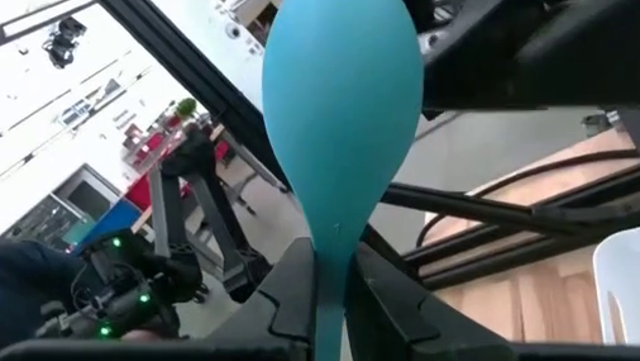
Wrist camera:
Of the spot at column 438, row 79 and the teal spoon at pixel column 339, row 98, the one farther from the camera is the spot at column 438, row 79.
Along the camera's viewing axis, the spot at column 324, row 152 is 9.3 cm out.
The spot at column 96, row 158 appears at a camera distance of 408.9 cm.
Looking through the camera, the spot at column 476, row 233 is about 55.7 cm away.
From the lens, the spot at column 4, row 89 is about 356.1 cm away.
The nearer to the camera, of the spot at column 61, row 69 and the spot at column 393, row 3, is the spot at column 393, row 3.
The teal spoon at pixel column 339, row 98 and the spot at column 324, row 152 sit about 1.2 cm from each other.
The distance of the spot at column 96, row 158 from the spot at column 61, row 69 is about 94.5 cm.
